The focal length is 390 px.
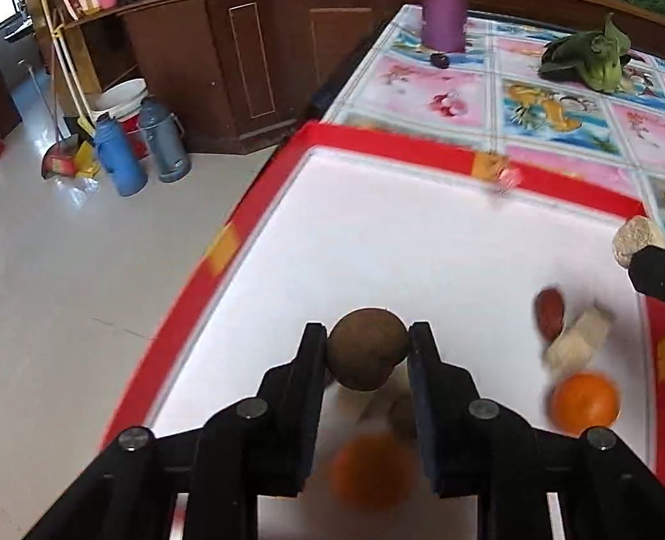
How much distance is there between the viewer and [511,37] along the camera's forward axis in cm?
47.3

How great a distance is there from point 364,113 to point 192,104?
1.367 metres

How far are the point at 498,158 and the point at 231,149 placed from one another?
1518 millimetres

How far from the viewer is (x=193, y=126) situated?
1534 mm

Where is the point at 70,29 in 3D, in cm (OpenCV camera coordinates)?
(-126.0, -106.9, 125.9)

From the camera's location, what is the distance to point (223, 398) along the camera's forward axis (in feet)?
0.602

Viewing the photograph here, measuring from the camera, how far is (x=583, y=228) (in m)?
0.238

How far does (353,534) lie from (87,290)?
143.0cm

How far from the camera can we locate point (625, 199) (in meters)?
0.221

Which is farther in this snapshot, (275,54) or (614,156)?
(275,54)

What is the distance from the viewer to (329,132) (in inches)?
10.93

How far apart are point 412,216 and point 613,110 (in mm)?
325

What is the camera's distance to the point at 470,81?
0.388 m

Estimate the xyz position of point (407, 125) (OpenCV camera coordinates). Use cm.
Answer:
(6.7, -13.0, 33.3)

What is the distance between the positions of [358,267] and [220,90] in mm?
1391

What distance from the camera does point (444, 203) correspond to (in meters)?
0.257

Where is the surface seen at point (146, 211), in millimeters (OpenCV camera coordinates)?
(-759, -221, 1458)

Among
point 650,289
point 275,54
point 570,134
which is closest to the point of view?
point 650,289

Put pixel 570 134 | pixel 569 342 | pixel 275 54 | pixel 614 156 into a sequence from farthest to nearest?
pixel 275 54 > pixel 570 134 > pixel 614 156 > pixel 569 342

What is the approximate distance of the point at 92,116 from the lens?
146.3cm

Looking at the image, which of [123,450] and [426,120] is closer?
[123,450]

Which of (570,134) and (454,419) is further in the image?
(570,134)

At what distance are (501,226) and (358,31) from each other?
4.064 ft
